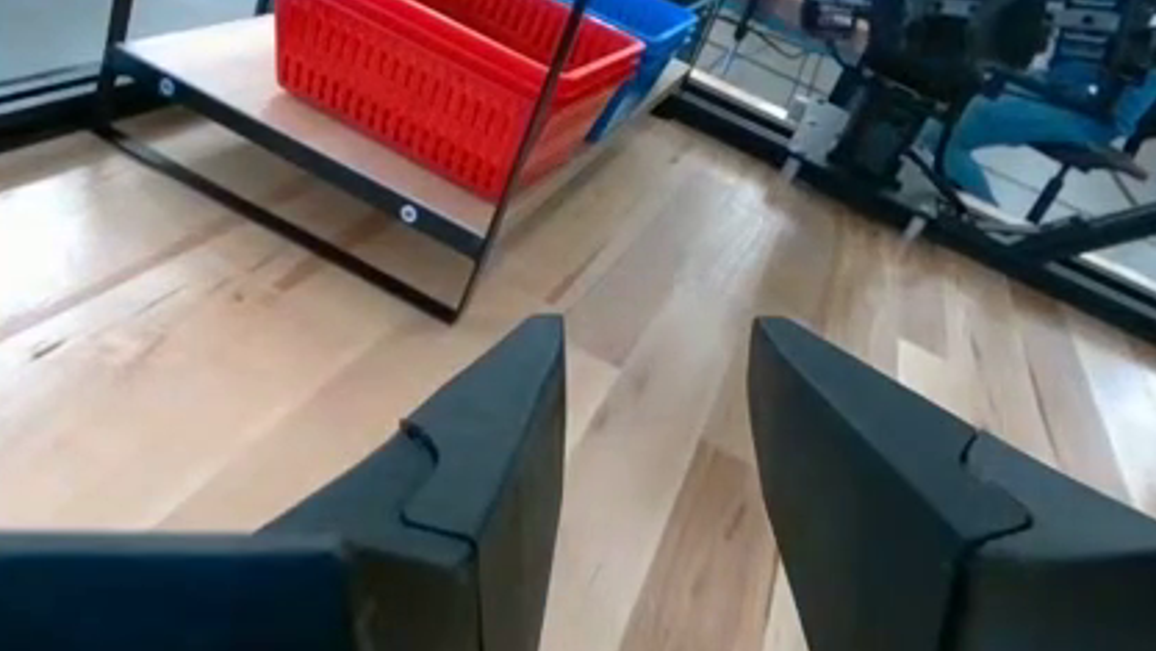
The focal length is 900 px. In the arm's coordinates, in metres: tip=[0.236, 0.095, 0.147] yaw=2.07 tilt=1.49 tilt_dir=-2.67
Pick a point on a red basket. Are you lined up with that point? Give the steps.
Red basket: at (436, 48)
Going straight down, the gripper lands: below the image
Gap right in the image ≈ -0.059 m
Gap up in the image ≈ 0.277 m
Image right, in the arm's axes = (cos(yaw), sin(yaw)) = (cos(2.07), sin(2.07)) = (-0.479, 0.878)
Image up, in the arm's axes = (-sin(yaw), cos(yaw)) = (-0.878, -0.479)
Move = gap right × image right + gap up × image up = -0.059 × (-0.479, 0.878) + 0.277 × (-0.878, -0.479) = (-0.215, -0.184) m
Target = tip + move = (0.236, 0.095) + (-0.215, -0.184) = (0.021, -0.089) m
Distance to move = √((-0.215)² + (-0.184)²) = 0.283 m
Lined up (within 0.02 m)? 0.283 ≥ 0.02, so no
